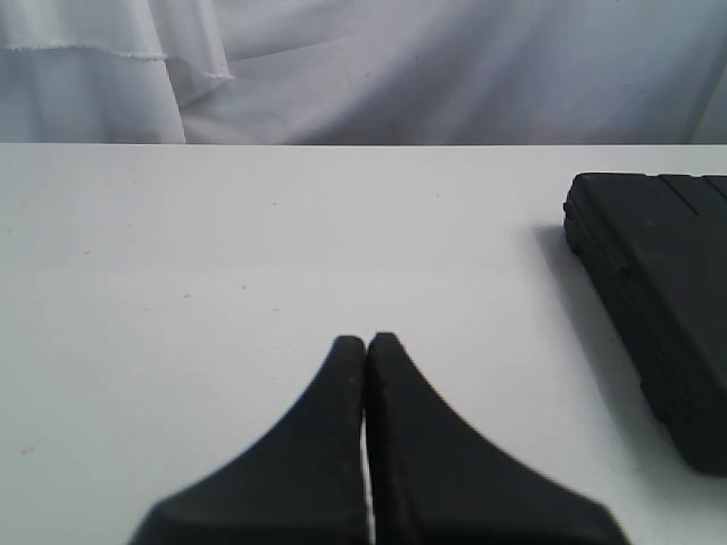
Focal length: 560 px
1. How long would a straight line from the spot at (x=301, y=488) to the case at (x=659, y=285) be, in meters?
Approx. 0.343 m.
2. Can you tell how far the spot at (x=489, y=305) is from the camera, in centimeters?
Approx. 41.6 cm.
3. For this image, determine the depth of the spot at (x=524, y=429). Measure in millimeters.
Approx. 324 mm.
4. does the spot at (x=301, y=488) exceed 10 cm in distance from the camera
No.
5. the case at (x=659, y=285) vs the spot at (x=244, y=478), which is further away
The case at (x=659, y=285).
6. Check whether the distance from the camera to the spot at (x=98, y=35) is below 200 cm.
Yes.
